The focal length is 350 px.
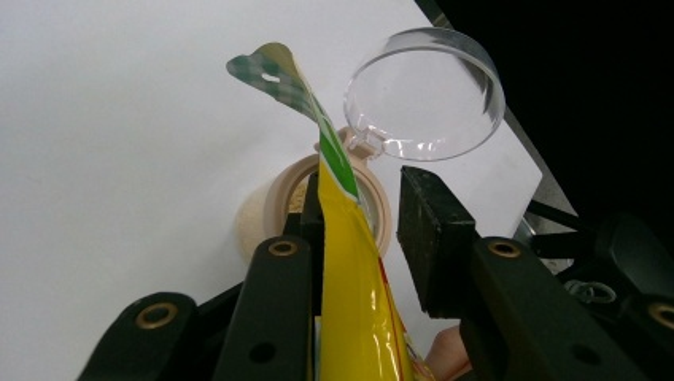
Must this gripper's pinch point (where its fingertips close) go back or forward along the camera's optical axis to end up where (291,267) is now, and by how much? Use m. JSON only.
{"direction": "back", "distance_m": 0.043}

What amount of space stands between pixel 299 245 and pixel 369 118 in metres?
0.14

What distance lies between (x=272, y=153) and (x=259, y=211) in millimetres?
51

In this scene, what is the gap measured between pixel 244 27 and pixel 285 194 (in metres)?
0.18

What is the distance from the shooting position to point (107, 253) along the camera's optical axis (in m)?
0.22

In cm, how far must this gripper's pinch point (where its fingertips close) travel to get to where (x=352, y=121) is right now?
9.0

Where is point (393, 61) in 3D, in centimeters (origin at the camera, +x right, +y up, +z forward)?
(2.8, 6.4, 17.0)

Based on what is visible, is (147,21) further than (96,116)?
Yes

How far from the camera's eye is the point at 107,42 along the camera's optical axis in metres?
0.24

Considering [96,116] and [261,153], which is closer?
[96,116]

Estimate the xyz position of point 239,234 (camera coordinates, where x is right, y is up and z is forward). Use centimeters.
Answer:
(-7.5, -3.3, 26.4)

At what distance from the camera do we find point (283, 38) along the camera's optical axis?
31.4 centimetres

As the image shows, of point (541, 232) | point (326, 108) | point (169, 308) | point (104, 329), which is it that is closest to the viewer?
point (169, 308)

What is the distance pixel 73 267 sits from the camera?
0.21 m

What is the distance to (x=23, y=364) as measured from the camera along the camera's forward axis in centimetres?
19.5

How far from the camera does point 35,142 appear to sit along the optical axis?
8.46 inches

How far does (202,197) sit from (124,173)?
53 millimetres

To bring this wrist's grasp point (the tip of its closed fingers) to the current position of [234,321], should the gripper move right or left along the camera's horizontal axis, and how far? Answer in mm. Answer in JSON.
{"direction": "left", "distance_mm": 26}

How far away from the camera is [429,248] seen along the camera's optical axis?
0.266 ft

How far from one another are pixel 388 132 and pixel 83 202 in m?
0.20

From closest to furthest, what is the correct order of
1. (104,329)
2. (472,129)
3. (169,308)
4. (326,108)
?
(169,308), (472,129), (104,329), (326,108)

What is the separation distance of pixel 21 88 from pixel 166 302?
9.62 inches

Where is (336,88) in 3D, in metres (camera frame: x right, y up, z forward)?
(-0.001, 0.099, 0.332)

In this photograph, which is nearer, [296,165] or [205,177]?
[296,165]

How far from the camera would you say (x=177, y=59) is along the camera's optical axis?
0.27m

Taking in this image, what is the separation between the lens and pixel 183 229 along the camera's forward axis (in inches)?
9.70

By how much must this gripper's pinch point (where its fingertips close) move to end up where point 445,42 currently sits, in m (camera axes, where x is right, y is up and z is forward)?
(0.037, 0.066, 0.036)
